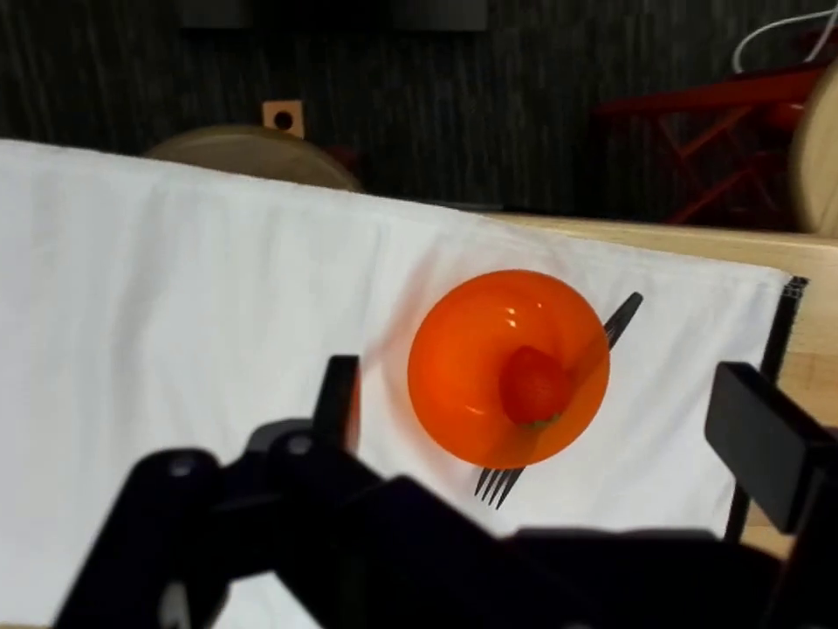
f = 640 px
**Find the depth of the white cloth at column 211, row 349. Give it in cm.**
Depth: 39.4cm.

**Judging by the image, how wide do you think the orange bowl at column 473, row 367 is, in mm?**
123mm

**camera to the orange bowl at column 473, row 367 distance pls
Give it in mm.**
Approximately 397mm.

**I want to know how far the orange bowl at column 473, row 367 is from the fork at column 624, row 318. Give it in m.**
I'd say 0.107m.

